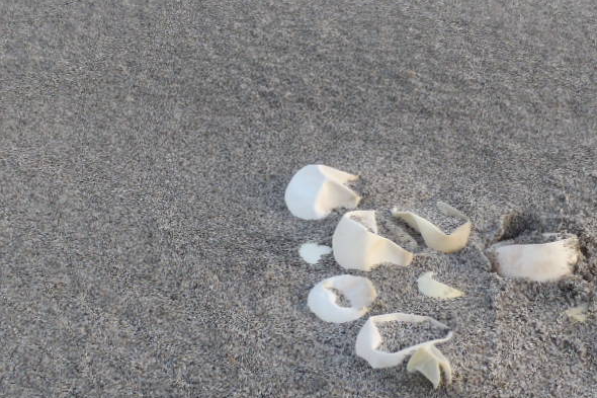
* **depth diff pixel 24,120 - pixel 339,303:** 0.12m
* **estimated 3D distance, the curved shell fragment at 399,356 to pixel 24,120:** 0.29m
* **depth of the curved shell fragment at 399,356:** 0.52m
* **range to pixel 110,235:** 0.59m
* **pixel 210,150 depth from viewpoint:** 0.65m
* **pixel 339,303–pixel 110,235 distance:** 0.13m
